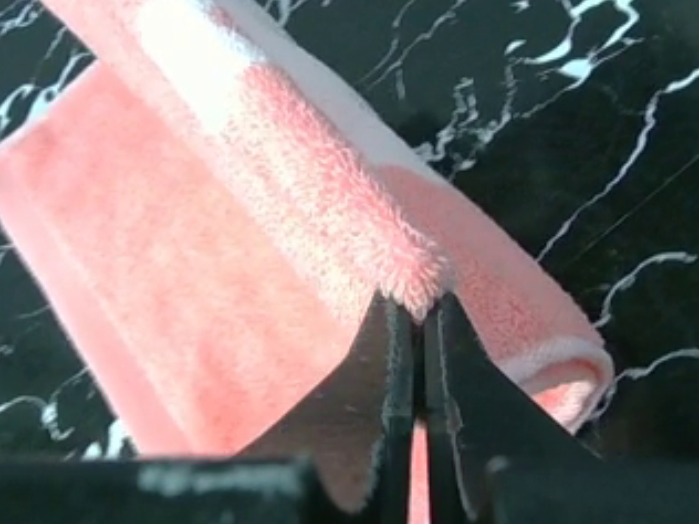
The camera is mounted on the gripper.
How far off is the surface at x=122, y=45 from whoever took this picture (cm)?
Approx. 20.0 cm
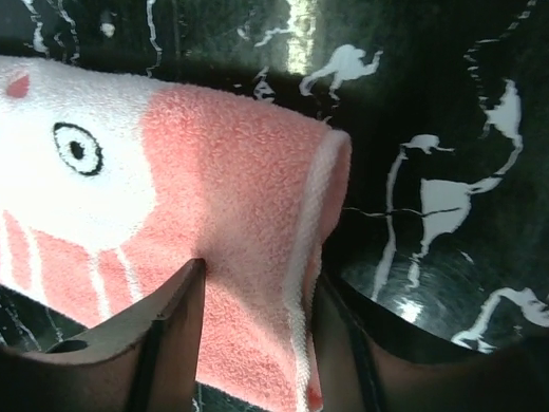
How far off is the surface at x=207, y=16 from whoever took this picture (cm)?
Approx. 12.2 cm
